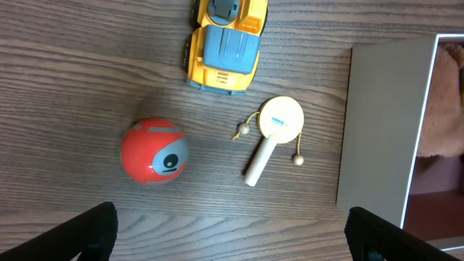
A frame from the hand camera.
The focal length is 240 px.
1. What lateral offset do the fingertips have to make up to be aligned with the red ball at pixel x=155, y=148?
left 6.0 cm
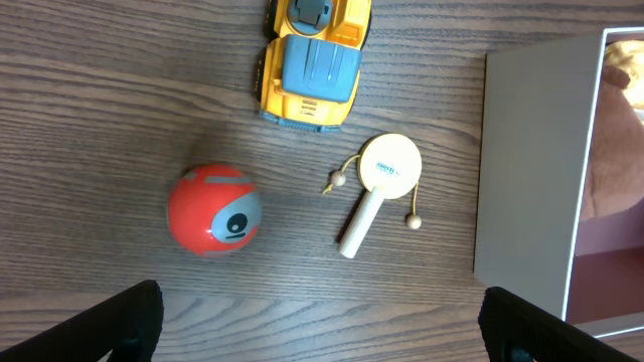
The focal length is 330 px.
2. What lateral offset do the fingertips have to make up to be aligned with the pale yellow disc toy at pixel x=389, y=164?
right 5.0 cm
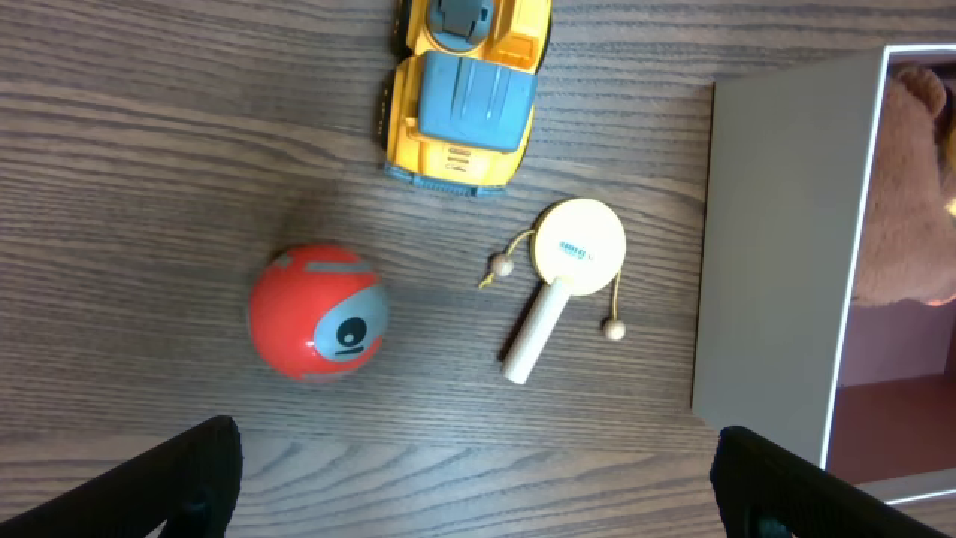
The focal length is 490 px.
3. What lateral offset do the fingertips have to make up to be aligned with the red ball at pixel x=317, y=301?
left 6.2 cm
